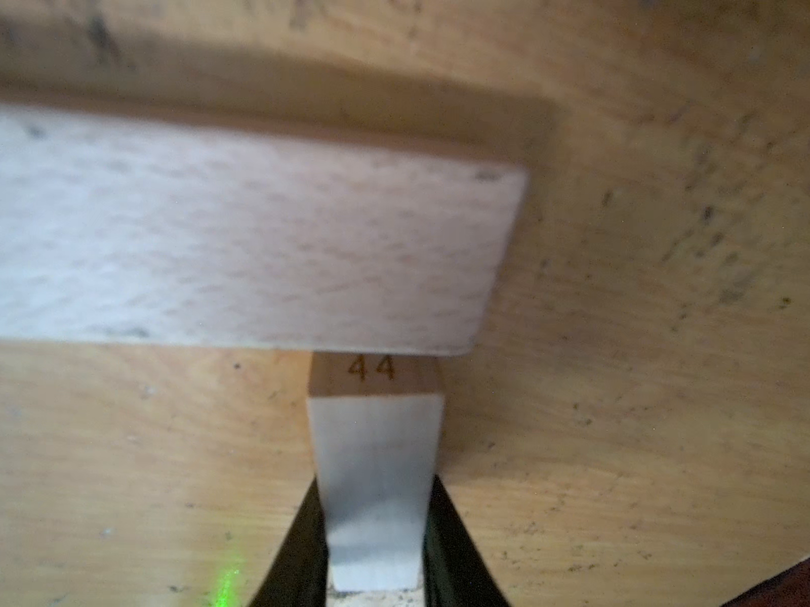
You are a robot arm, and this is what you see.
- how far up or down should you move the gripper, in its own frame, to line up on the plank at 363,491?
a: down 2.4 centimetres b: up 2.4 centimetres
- b
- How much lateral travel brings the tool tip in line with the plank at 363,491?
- left 0.1 centimetres
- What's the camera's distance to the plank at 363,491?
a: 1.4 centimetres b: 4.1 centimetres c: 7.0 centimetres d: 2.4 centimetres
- c
